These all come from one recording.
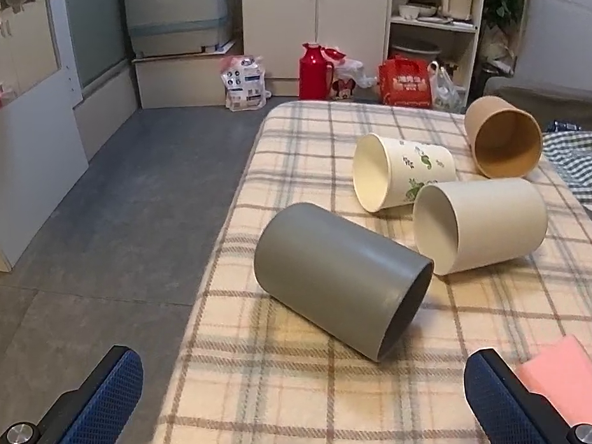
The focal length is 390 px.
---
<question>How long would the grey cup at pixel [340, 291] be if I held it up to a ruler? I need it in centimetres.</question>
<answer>11.9 centimetres</answer>
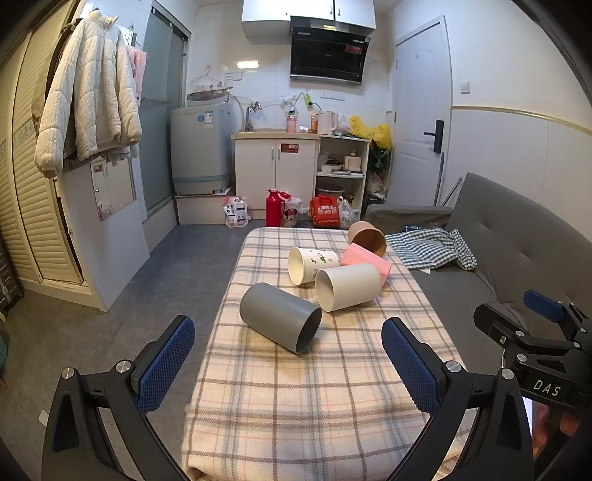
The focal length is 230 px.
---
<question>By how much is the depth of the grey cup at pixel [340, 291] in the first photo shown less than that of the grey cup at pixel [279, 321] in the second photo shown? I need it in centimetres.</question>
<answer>6.0 centimetres</answer>
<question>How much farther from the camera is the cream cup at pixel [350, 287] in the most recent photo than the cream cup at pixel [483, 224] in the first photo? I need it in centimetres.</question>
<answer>8.1 centimetres</answer>
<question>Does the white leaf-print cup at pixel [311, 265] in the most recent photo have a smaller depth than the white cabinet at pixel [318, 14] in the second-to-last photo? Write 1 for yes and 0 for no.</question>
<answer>1</answer>
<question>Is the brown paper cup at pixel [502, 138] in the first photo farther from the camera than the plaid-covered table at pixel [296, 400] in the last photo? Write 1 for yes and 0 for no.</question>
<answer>1</answer>
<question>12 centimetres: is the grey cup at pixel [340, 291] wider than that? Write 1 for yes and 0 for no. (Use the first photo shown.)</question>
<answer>0</answer>
